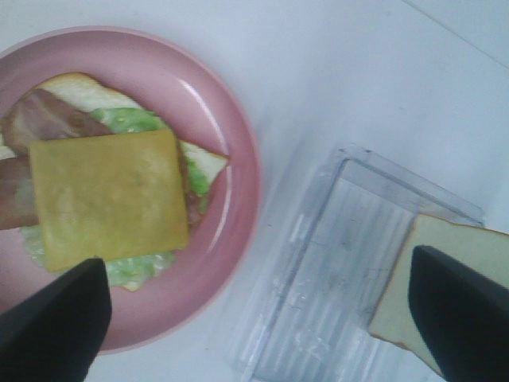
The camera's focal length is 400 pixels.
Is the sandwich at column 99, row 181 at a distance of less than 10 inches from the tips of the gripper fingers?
Yes.

